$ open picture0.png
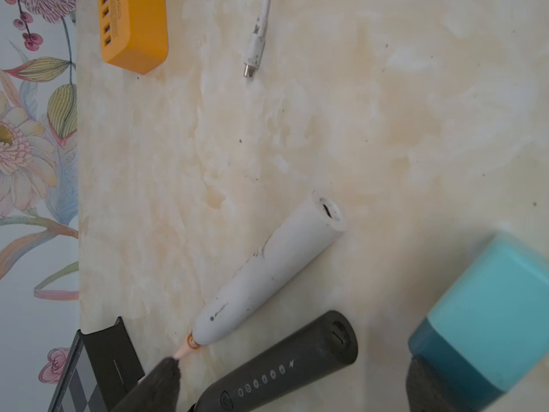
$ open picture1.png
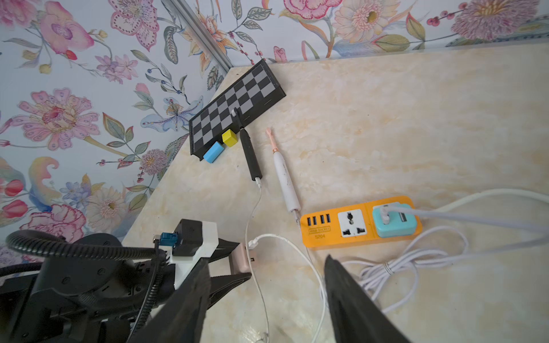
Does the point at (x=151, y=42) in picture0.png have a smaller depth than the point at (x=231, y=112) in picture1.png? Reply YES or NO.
YES.
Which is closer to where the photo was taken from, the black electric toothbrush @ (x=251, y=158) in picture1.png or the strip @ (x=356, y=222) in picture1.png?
The strip.
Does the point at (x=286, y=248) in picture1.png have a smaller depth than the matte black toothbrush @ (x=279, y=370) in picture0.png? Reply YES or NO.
NO.
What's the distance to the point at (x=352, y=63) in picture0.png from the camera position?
14.4 cm.
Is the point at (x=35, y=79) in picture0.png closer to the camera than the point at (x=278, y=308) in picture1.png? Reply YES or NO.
NO.
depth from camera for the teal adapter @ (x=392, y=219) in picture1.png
22.8 cm.
